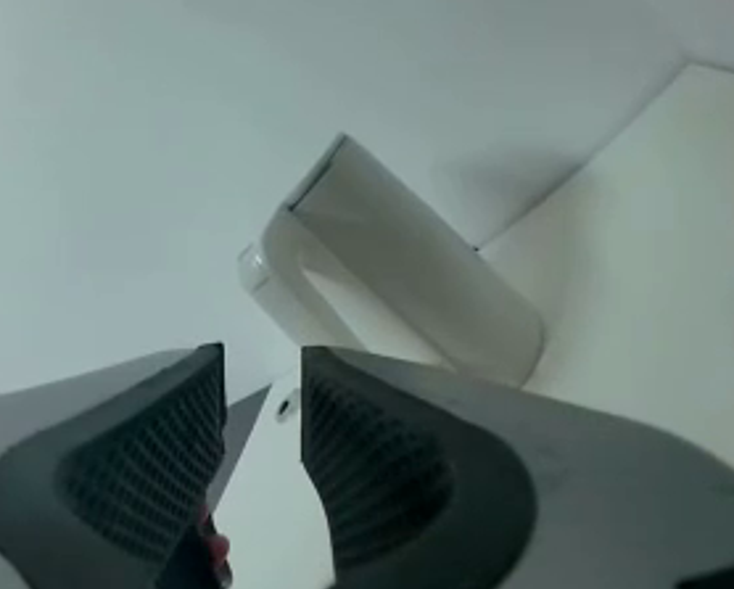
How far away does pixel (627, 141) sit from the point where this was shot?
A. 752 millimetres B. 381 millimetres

B.

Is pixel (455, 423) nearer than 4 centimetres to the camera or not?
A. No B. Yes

A.

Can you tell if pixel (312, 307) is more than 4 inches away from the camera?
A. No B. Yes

B.

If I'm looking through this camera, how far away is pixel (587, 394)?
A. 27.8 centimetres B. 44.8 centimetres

A.

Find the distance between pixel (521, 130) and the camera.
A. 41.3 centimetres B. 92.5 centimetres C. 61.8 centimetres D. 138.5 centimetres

A.

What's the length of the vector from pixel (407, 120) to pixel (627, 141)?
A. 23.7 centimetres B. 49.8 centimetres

A.

